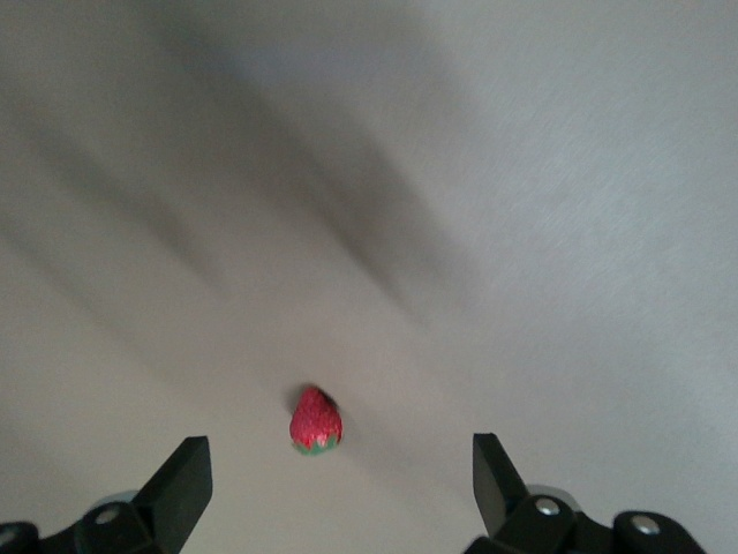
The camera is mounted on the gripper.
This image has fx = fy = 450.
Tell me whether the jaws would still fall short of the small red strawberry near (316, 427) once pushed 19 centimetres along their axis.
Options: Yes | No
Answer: No
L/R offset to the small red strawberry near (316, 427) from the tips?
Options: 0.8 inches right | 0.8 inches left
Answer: 0.8 inches left
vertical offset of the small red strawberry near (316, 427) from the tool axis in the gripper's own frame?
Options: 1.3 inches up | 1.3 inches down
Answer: 1.3 inches down
